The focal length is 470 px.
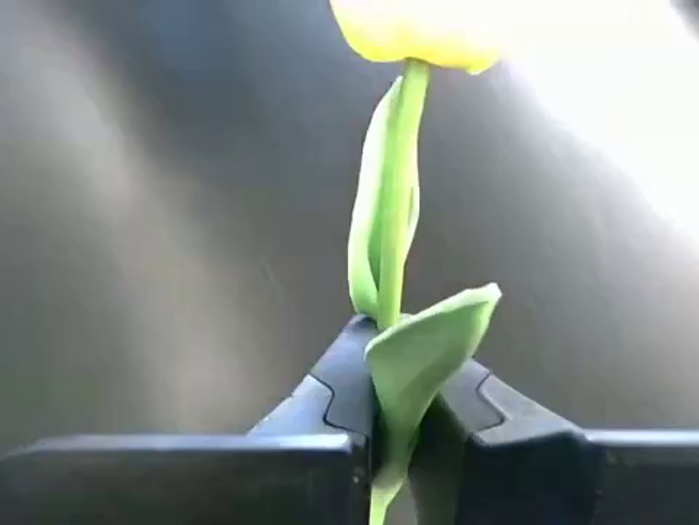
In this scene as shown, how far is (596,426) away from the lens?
0.20m

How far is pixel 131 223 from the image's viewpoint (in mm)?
226

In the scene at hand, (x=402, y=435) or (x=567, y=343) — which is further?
(x=567, y=343)

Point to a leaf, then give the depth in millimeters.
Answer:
(430, 350), 72 millimeters

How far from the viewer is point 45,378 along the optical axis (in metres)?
0.20

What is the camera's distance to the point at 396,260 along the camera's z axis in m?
0.09

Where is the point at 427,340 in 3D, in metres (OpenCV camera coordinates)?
(0.012, 0.012, 0.072)

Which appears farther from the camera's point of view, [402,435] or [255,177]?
[255,177]

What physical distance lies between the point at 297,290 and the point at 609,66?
0.22 m

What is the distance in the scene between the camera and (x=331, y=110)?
0.25 metres

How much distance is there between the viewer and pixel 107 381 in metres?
0.20

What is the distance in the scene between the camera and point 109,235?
224mm

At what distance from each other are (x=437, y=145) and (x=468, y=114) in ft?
0.09

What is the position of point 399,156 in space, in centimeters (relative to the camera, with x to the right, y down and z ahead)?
(0.9, -2.0, 9.0)

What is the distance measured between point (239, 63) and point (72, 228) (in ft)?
0.40

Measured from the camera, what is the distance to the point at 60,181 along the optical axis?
0.23 metres

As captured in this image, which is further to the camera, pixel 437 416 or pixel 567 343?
pixel 567 343

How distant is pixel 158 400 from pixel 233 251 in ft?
0.24
